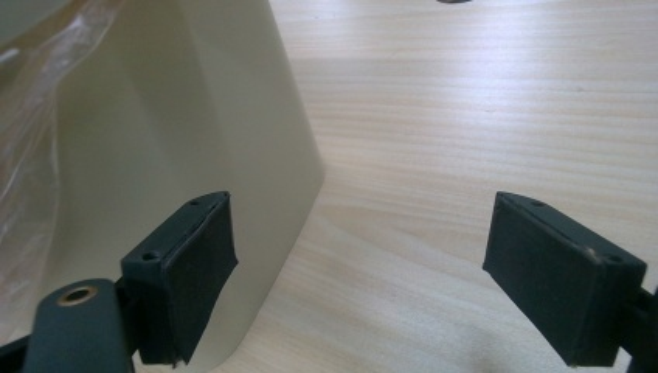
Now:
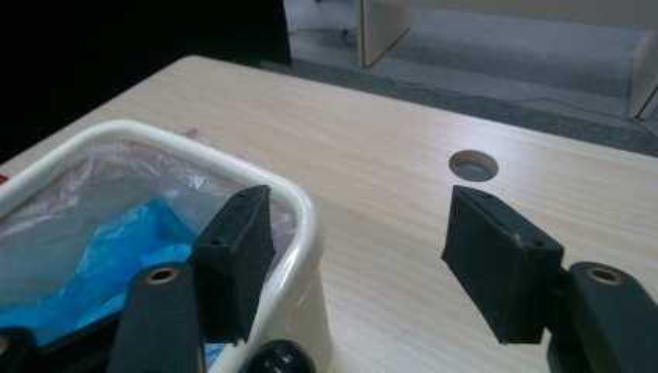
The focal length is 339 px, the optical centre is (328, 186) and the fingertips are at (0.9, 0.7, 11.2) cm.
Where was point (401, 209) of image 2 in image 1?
[386, 43]
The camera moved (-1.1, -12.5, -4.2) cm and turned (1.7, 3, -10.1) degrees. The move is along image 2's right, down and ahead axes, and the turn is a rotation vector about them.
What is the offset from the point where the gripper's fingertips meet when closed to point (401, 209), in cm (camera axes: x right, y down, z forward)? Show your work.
In image 1: (386, 43)
Lens distortion: small
Without the rotation = (386, 43) rotated by (-1.7, -3, 10.1) degrees = (390, 66)
Parallax in y = 66 - 209 = -143 px
Pixels from centre = 66 - 186 = -120 px
Depth = (focal length · move down - pixels from centre · move ahead) / parallax = (339 · (-12.5) - (-120) · (-4.2)) / (-143) = (-4237.5 - 504) / (-143) = -4741.5 / (-143) = 33.2 cm
Right of the camera = (x - centre x) · depth / focal length = (401 - 328) · 33.2 / 339 = 7.1 cm
Down from the camera = (y - centre y) · depth / focal length = (209 - 186) · 33.2 / 339 = 2.3 cm
From the fingertips = (right, down, depth) - fingertips = (7.1, 2.3, 33.2) - (0.9, 0.7, 11.2) = (6.2, 1.6, 22.0) cm
Between the fingers? no
